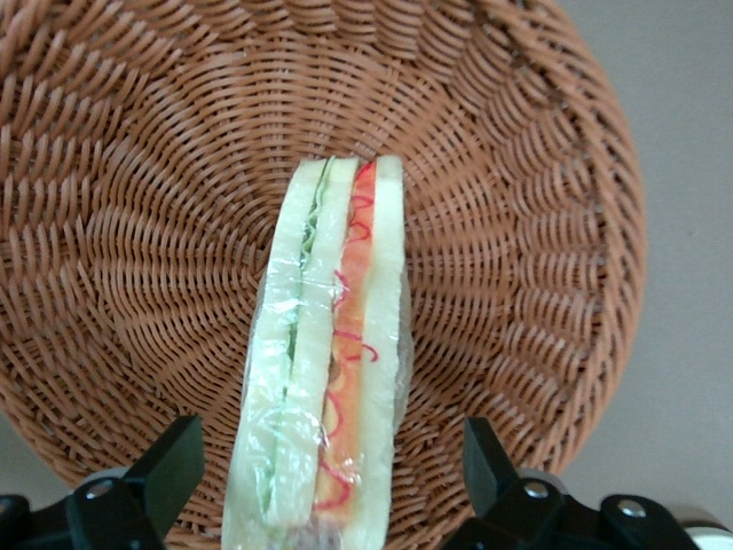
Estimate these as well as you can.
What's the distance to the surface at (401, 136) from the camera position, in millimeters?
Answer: The surface at (401, 136) sits about 204 millimeters away.
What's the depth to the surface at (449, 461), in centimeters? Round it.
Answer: Its depth is about 23 centimeters.
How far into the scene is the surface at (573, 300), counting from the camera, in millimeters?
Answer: It's roughly 192 millimeters from the lens.
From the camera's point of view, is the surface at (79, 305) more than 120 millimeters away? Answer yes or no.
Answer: yes
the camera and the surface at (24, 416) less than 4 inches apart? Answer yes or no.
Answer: no
